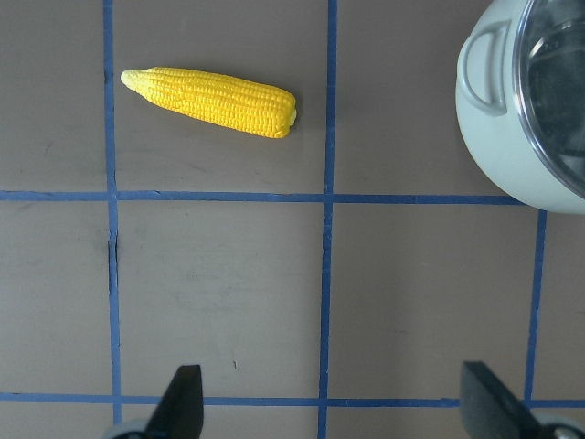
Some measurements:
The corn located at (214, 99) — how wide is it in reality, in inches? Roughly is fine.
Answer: Just about 2 in.
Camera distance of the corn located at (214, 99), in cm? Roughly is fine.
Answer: Estimated at 41 cm.
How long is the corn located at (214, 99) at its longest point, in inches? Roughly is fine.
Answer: 7 in end to end.
